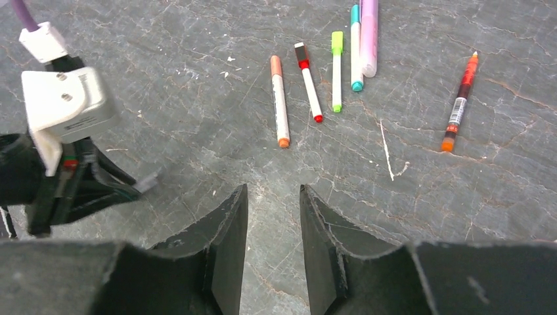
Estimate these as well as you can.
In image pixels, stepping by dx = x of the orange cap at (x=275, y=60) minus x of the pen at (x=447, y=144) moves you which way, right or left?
left
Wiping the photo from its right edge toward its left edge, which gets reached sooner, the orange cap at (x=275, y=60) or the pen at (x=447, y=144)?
the pen
